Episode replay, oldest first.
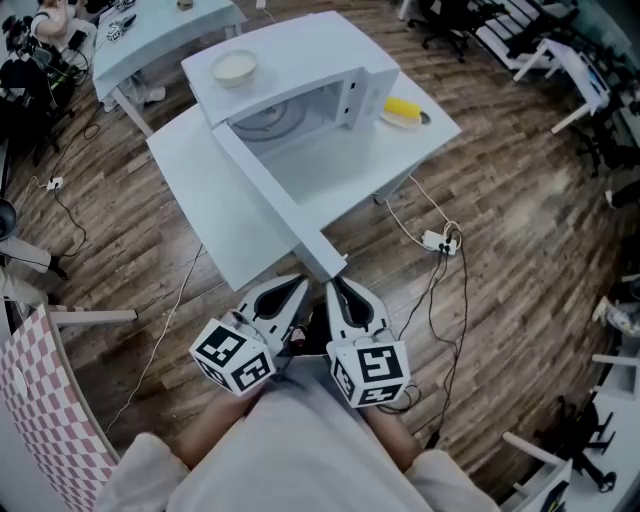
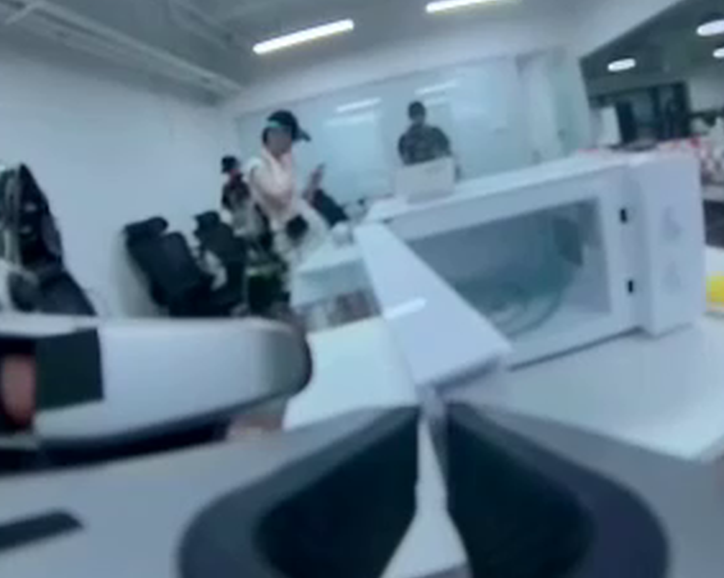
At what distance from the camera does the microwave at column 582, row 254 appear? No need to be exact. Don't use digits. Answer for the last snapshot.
fifty-three centimetres
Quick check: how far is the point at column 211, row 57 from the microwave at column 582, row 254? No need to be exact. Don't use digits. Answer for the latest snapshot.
five hundred eighty-seven centimetres
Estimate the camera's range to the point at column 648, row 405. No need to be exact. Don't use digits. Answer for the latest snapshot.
thirty-six centimetres
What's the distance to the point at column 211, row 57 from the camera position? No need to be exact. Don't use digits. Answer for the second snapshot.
four hundred seventy-seven centimetres
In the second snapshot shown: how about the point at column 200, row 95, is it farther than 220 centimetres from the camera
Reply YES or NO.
YES
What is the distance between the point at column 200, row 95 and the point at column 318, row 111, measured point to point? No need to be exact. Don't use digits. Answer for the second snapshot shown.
one hundred seventy-five centimetres
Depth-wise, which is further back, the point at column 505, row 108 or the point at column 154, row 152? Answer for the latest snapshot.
the point at column 505, row 108
